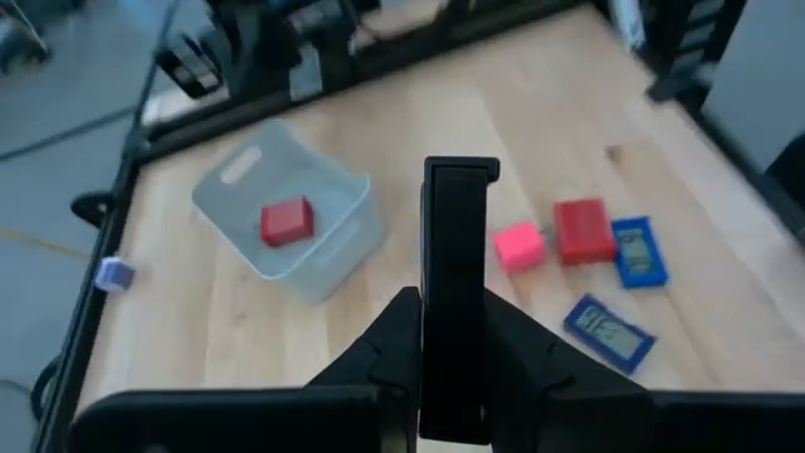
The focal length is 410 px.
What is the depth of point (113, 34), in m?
3.169
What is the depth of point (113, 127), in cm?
243.5
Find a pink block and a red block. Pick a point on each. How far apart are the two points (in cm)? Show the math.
Pink block: at (516, 246), depth ≈ 36.8 cm
Red block: at (581, 232), depth ≈ 36.2 cm
Offset in the image plane ≈ 5.8 cm
Depth offset = 36.8 − 36.2 = 0.6 cm
Total distance = √(offset in the image plane² + depth offset²) = √(5.8² + 0.6²) = 5.8 cm
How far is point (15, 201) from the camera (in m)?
2.281
